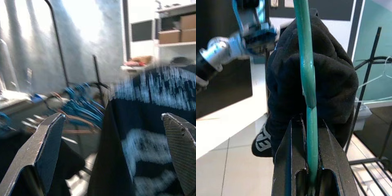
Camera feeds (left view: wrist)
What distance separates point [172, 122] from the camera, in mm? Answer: roughly 100 millimeters
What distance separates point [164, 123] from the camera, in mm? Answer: roughly 114 millimeters
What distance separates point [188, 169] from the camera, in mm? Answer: roughly 80 millimeters
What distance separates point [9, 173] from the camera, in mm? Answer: roughly 68 millimeters
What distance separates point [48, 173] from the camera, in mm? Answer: roughly 79 millimeters
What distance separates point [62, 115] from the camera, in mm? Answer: roughly 109 millimeters
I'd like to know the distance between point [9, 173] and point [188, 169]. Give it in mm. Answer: roughly 81 millimeters
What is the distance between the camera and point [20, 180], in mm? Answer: roughly 67 millimeters
